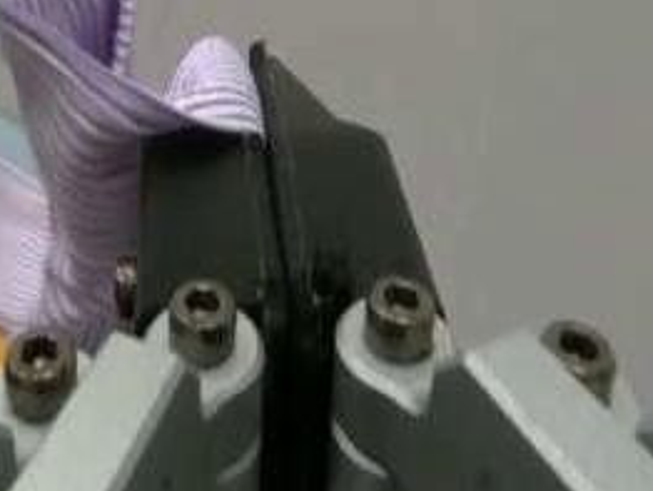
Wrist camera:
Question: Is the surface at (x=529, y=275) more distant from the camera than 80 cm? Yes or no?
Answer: no

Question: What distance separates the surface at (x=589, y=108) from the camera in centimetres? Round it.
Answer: Along the camera's viewing axis, the surface at (x=589, y=108) is 58 cm out.

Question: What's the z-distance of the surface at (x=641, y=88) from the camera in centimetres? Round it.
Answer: The surface at (x=641, y=88) sits 57 cm from the camera.

